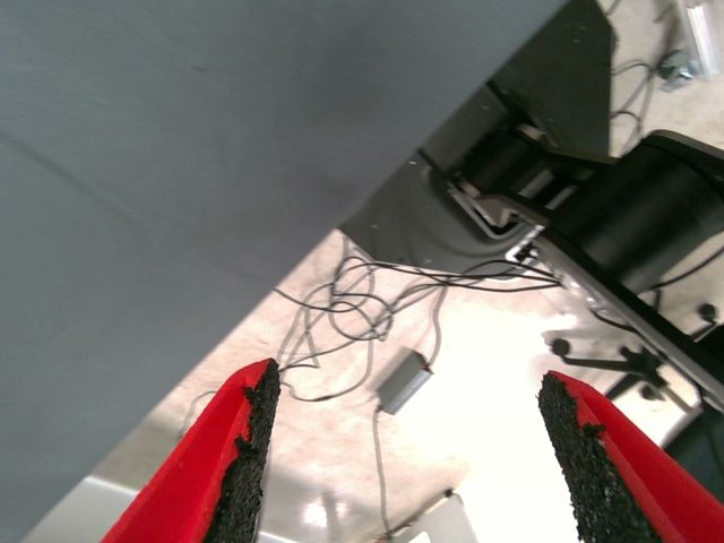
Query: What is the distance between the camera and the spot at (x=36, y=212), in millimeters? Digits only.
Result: 180
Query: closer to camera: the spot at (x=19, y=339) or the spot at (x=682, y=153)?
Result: spot at (x=19, y=339)
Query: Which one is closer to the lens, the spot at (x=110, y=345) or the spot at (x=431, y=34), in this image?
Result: spot at (x=431, y=34)
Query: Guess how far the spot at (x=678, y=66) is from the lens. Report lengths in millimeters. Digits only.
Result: 1091
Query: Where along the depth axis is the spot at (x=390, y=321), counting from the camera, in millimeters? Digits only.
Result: 1388
